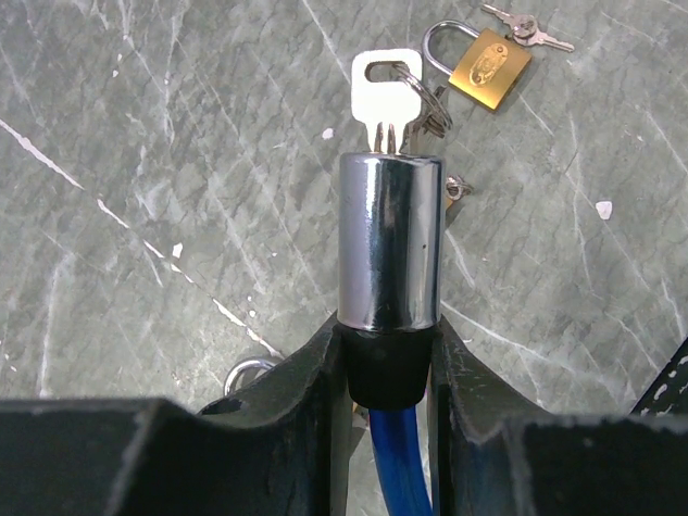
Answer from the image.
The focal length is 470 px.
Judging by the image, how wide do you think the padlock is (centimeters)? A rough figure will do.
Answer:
About 4 cm, judging by the image.
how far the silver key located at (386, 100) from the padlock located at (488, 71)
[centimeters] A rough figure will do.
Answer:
They're about 16 cm apart.
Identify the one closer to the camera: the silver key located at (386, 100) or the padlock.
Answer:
The silver key is nearer the lens.
